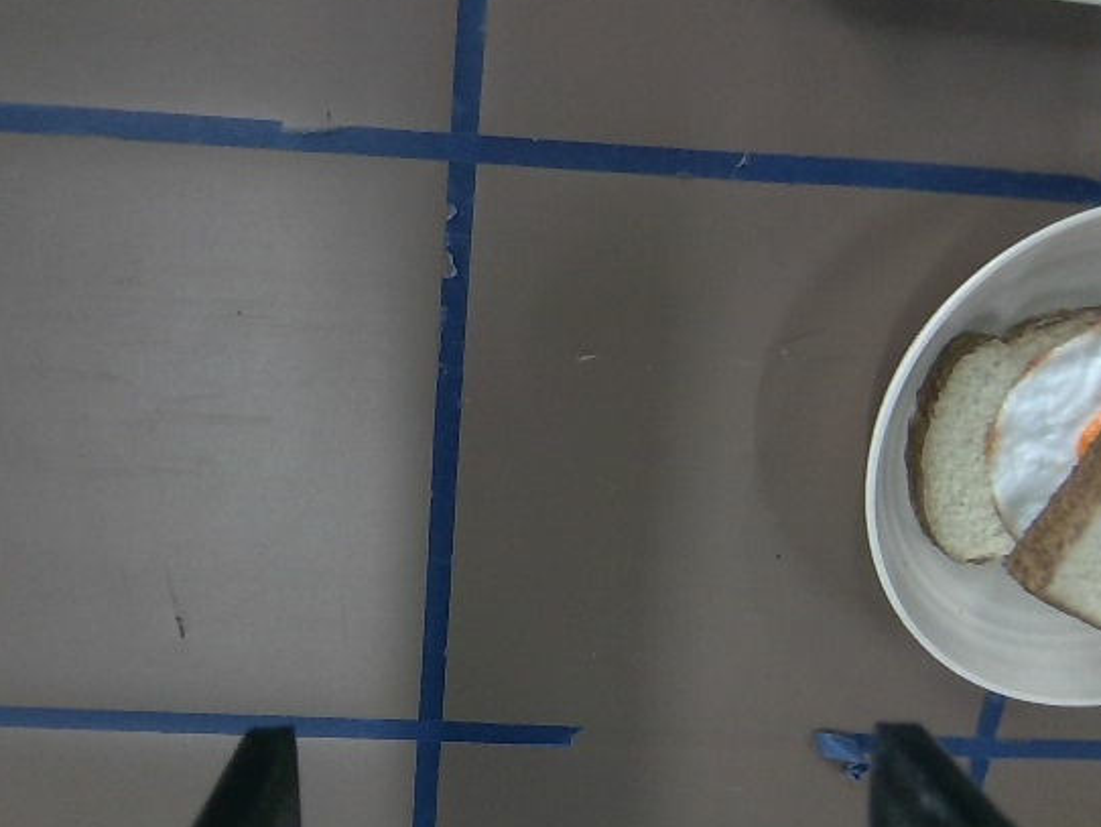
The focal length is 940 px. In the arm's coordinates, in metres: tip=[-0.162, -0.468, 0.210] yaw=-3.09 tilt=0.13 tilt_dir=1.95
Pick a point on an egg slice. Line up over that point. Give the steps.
Egg slice: at (1069, 393)
Spot straight below the gripper: (515, 434)
Gap right in the picture ≈ 0.201 m
Gap up in the picture ≈ 0.016 m
Picture right, in the arm's axes = (cos(yaw), sin(yaw)) = (cos(-3.09), sin(-3.09)) = (-0.999, -0.052)
Picture up, in the arm's axes = (-sin(yaw), cos(yaw)) = (0.052, -0.999)
Move = gap right × picture right + gap up × picture up = 0.201 × (-0.999, -0.052) + 0.016 × (0.052, -0.999) = (-0.200, -0.026) m
Target = tip + move = (-0.162, -0.468) + (-0.200, -0.026) = (-0.362, -0.494) m
Distance to move = √((-0.200)² + (-0.026)²) = 0.202 m
Lined up before the move (within 0.02 m)? 0.202 ≥ 0.02, so no
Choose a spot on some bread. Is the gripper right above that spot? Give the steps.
Bread: at (1081, 555)
Spot straight below the gripper: (515, 434)
Gap right in the picture ≈ 0.200 m
Gap up in the picture ≈ -0.039 m
Picture right, in the arm's axes = (cos(yaw), sin(yaw)) = (cos(-3.09), sin(-3.09)) = (-0.999, -0.052)
Picture up, in the arm's axes = (-sin(yaw), cos(yaw)) = (0.052, -0.999)
Move = gap right × picture right + gap up × picture up = 0.200 × (-0.999, -0.052) + (-0.039) × (0.052, -0.999) = (-0.202, 0.029) m
Target = tip + move = (-0.162, -0.468) + (-0.202, 0.029) = (-0.364, -0.439) m
Distance to move = √((-0.202)² + 0.029²) = 0.204 m
Lined up (within 0.02 m)? 0.204 ≥ 0.02, so no
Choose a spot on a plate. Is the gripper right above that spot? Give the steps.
Plate: at (1010, 643)
Spot straight below the gripper: (515, 434)
Gap right in the picture ≈ 0.201 m
Gap up in the picture ≈ -0.094 m
Picture right, in the arm's axes = (cos(yaw), sin(yaw)) = (cos(-3.09), sin(-3.09)) = (-0.999, -0.052)
Picture up, in the arm's axes = (-sin(yaw), cos(yaw)) = (0.052, -0.999)
Move = gap right × picture right + gap up × picture up = 0.201 × (-0.999, -0.052) + (-0.094) × (0.052, -0.999) = (-0.206, 0.083) m
Target = tip + move = (-0.162, -0.468) + (-0.206, 0.083) = (-0.368, -0.385) m
Distance to move = √((-0.206)² + 0.083²) = 0.222 m
Lined up (within 0.02 m)? 0.222 ≥ 0.02, so no
